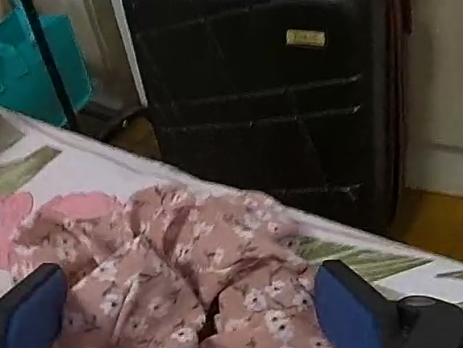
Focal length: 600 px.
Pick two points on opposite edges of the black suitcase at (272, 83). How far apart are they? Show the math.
Real size: about 36.1 cm
Edges: (142, 81), (405, 86)
Size in pixels = sqrt((405 - 142)^2 + (86 - 81)^2) = 263 px
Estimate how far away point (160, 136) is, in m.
0.90
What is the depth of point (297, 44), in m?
0.70
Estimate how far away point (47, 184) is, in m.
0.25
